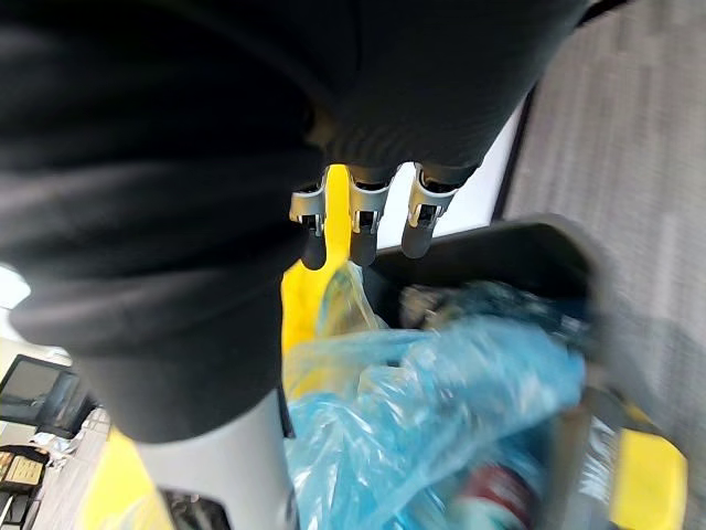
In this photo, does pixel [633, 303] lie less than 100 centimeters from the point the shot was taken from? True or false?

True.

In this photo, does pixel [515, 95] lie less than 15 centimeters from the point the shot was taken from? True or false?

True.

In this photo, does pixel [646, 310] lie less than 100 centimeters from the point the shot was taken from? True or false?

True.

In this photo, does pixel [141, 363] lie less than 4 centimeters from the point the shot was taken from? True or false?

False.

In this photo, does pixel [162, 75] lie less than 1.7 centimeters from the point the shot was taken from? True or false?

False.

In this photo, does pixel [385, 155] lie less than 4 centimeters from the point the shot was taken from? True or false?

False.

